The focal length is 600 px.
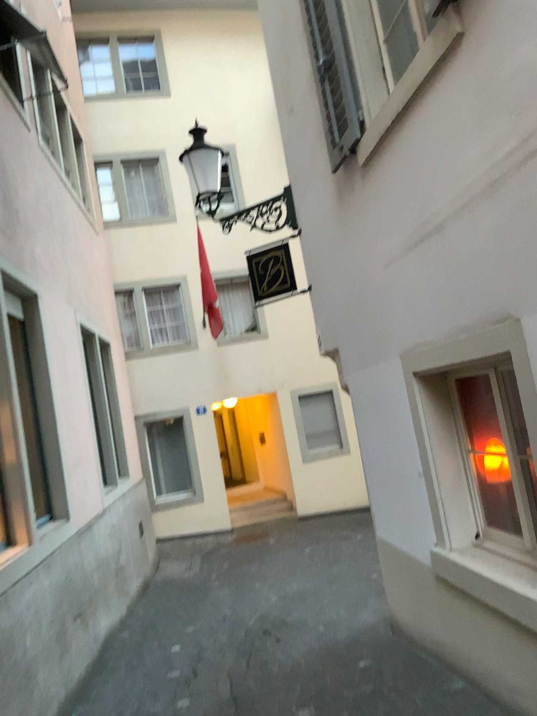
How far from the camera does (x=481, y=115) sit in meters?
2.38

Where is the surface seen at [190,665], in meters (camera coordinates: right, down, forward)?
(-0.63, 2.57, 4.88)

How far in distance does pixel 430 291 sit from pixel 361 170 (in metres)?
1.13

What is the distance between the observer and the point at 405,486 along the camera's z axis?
3.86 metres

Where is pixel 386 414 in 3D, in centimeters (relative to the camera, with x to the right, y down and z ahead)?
(78, 42, 394)

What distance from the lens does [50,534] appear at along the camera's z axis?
15.5 feet

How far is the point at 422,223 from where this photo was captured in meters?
3.04

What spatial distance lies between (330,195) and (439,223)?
1.65m

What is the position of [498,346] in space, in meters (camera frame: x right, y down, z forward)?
(0.98, -0.01, 2.53)

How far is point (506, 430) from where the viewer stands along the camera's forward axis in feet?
8.79

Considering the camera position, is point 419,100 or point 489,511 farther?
point 489,511

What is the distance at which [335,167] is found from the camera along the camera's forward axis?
13.3 feet

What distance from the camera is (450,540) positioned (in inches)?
135

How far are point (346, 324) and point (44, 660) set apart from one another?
3.16 meters

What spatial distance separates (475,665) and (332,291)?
9.11 ft

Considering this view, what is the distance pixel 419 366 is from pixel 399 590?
1.87 meters

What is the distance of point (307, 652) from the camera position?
4668mm

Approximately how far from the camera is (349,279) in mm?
4340

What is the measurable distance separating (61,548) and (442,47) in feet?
14.0
